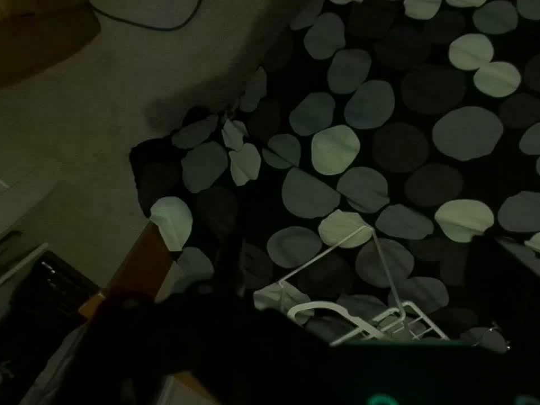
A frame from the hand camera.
The range from the camera to the surface at [165, 287] is 78 cm.
In this photo, of the surface at [378, 93] and the surface at [15, 179], the more distant one is the surface at [15, 179].
The range from the camera to the surface at [183, 94] is 140 cm.
Judging by eye, the surface at [10, 96] is 147 cm from the camera.
The real-world distance between the surface at [378, 93] and the surface at [15, 179] is approximately 140 cm.
Seen from the camera, of the surface at [117, 158] and the surface at [375, 41] the further one is the surface at [117, 158].
Measured point to point, the surface at [183, 94] and the surface at [117, 158] are 39 cm apart.
